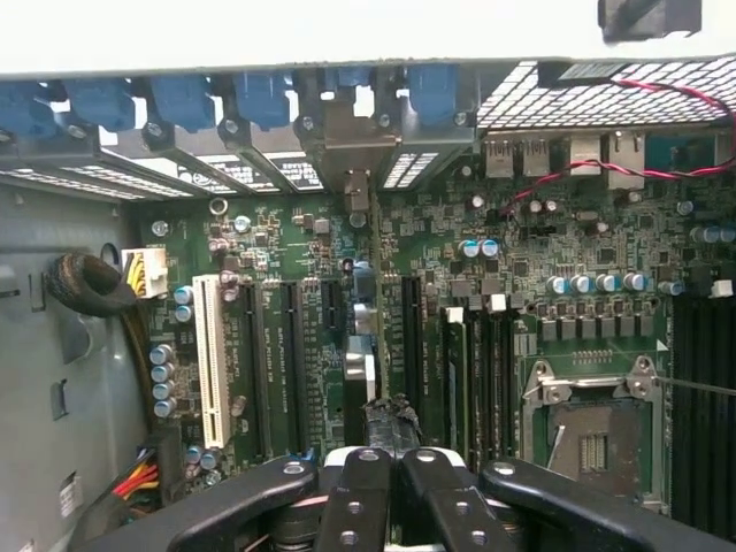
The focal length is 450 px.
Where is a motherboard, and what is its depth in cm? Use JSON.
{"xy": [514, 321], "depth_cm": 23.3}
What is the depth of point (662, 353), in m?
0.240
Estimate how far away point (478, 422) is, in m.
0.237
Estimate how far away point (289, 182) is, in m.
0.200
